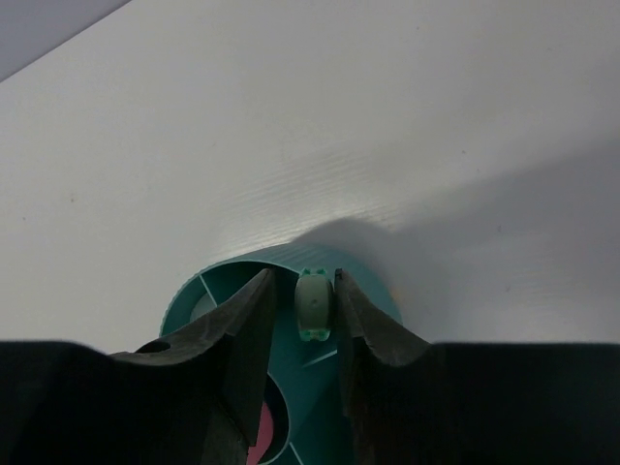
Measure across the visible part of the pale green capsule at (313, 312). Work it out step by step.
Real span ≈ 2.4 cm
Opposite edges: (313, 272), (313, 340)
Span in pixels = 340 - 272 = 68 px
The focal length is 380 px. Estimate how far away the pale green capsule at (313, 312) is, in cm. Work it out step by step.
Depth = focal length × real span / span in pixels = 380 × 2.4 / 68 = 13.4 cm
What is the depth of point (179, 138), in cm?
33.1
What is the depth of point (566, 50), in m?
0.22
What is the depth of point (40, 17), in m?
0.35
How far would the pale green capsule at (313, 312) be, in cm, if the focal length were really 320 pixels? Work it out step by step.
Depth = focal length × real span / span in pixels = 320 × 2.4 / 68 = 11.3 cm
